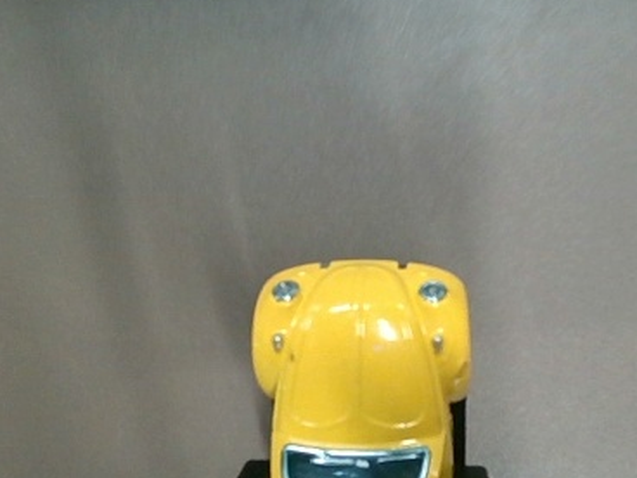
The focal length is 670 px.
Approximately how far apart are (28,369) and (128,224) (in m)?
0.055

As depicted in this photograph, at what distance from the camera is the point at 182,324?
20.7 centimetres

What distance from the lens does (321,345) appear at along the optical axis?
0.443ft

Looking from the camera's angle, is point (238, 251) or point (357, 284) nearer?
point (357, 284)

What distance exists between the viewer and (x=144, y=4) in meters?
0.198

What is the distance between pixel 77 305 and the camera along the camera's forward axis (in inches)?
8.26

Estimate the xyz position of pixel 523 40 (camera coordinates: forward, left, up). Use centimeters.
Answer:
(18.7, -5.8, 5.6)

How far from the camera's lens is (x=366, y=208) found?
0.197 m

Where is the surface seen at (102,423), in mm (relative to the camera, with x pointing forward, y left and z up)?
(213, 65, -57)

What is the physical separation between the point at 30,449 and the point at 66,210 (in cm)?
7.6

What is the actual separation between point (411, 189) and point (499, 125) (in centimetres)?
3.1

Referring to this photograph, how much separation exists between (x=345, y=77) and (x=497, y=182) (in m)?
0.053

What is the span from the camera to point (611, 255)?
19.0 cm

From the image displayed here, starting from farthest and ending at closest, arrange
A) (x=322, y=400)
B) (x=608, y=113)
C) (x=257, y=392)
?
(x=257, y=392), (x=608, y=113), (x=322, y=400)

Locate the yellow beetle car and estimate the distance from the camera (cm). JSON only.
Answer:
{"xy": [359, 456], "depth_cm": 13.1}

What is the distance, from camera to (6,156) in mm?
207

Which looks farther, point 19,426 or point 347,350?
point 19,426

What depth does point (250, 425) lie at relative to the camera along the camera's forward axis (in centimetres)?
20.7
